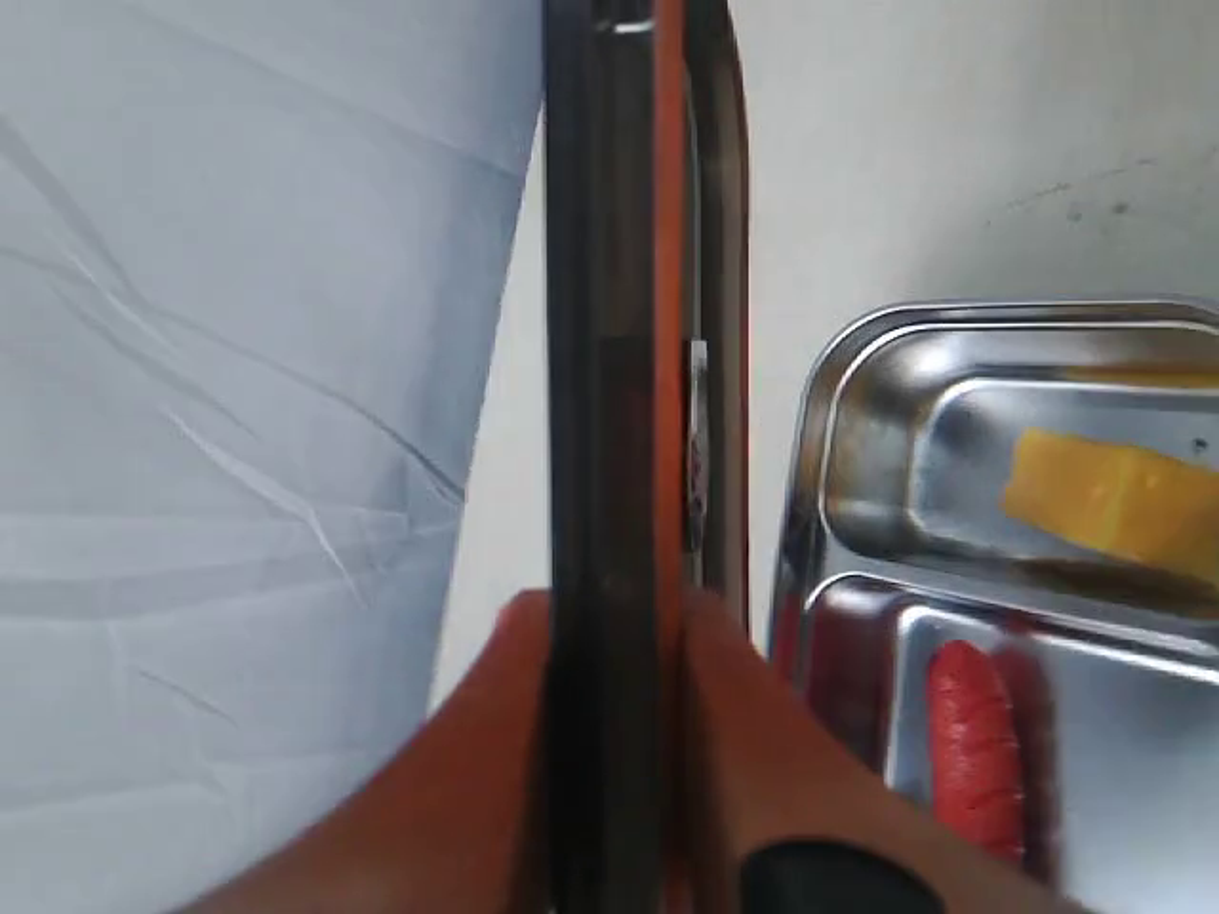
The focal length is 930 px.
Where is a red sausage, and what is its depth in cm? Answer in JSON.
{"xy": [976, 753], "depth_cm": 30.7}
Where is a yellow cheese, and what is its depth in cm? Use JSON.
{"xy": [1128, 503], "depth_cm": 27.1}
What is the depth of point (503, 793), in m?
0.07
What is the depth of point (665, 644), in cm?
9.3
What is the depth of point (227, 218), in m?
0.50
